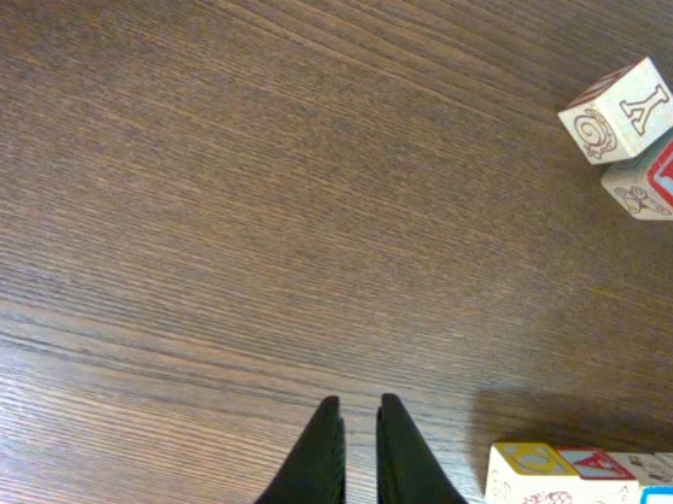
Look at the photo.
Vertically, in the tool's frame, how far is it from the tool tip's line to the pale wooden block at (531, 477)?
Options: 105 mm up | 105 mm down
105 mm down

Vertically, in the tool's frame, how far is it from the tool tip's line to the cube at (624, 112)?
Options: 42 mm up | 42 mm down
42 mm up

quick check: the pale wooden block at (531, 477) left or right of the tool tip
Options: left | right
right

Give the horizontal offset in the image from the fingertips to the cube at (624, 112).
Options: 108 mm to the right | 108 mm to the left
108 mm to the right

If the end effector travels 200 mm straight along where it's pointed, does it stop short of the cube at (624, 112)?
Options: No | Yes
No

